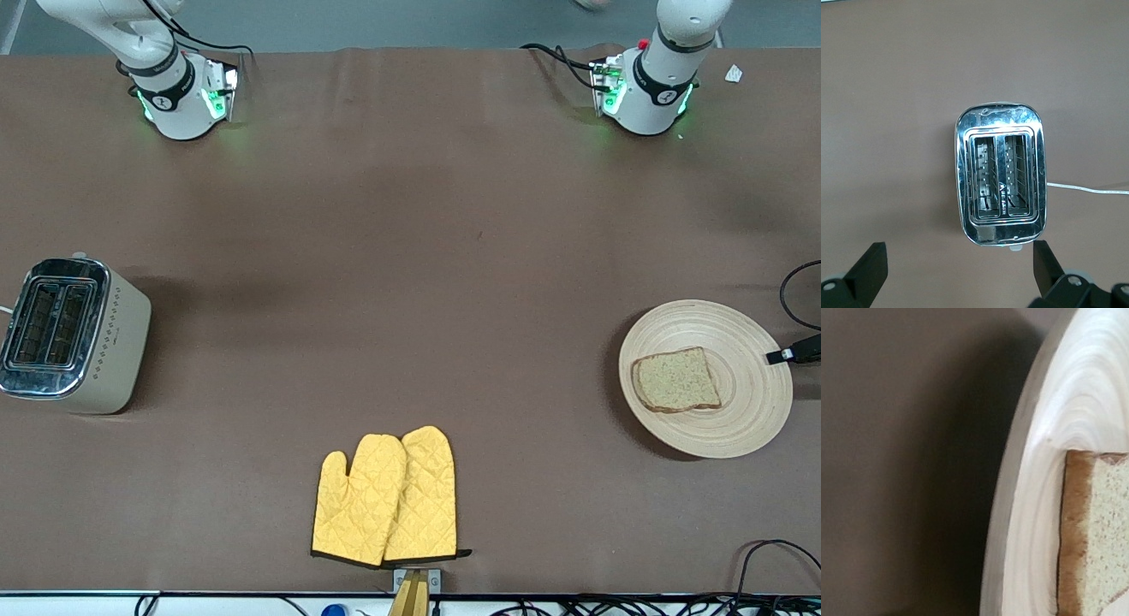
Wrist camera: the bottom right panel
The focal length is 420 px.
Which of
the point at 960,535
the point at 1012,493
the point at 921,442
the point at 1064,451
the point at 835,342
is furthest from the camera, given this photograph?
the point at 1064,451

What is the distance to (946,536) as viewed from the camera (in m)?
0.207

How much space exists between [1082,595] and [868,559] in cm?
13.3

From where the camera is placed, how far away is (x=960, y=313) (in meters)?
0.220

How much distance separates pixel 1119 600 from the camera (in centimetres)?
31.9

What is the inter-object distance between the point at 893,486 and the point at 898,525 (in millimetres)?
17

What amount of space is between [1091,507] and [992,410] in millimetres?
81

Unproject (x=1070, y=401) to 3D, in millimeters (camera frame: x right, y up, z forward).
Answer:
(54, 34, 235)

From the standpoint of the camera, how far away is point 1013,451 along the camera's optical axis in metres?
0.144

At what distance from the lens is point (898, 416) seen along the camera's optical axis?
0.606 feet

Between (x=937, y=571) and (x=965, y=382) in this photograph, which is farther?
(x=965, y=382)

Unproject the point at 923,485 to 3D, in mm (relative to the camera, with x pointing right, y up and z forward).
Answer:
(-23, -11, 195)

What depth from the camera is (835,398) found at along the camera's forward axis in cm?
16.2

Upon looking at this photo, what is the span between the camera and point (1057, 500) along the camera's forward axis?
0.790 ft

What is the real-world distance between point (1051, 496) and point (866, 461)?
107mm

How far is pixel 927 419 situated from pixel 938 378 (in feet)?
0.071

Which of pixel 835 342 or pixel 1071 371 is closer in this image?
pixel 835 342

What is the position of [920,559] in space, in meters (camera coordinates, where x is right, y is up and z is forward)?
(-0.025, -0.046, 0.192)

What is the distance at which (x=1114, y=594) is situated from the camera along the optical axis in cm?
28.0

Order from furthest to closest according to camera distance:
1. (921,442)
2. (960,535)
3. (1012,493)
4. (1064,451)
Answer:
(1064,451), (960,535), (921,442), (1012,493)

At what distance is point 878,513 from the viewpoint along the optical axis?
0.572 feet

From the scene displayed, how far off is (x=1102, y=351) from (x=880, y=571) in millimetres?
175

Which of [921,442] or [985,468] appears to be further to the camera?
[985,468]
